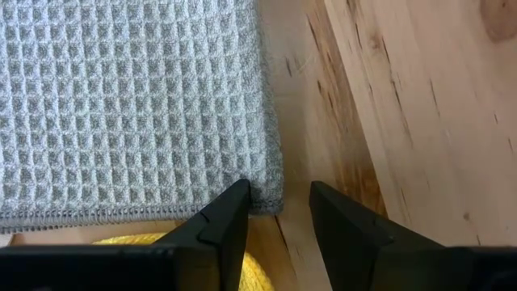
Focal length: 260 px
So how far away from us is the grey towel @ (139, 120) in this picture, in centimeters? Roughly is fine.
10 cm
To aim at the grey towel, must I shift up or down in what my camera sees?
Up
how far left-right is the grey towel relative to the hand
Report lengths in centimeters. Roughly is fine.
Left 6 cm
